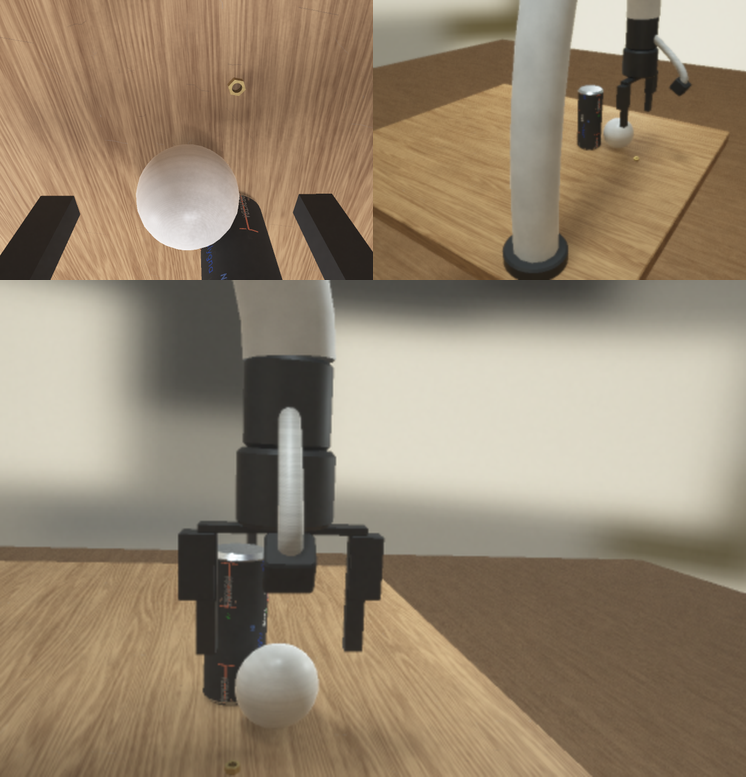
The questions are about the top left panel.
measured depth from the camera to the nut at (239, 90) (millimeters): 156
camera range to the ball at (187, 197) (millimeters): 129
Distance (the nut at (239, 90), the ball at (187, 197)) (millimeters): 75
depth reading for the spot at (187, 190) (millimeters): 130
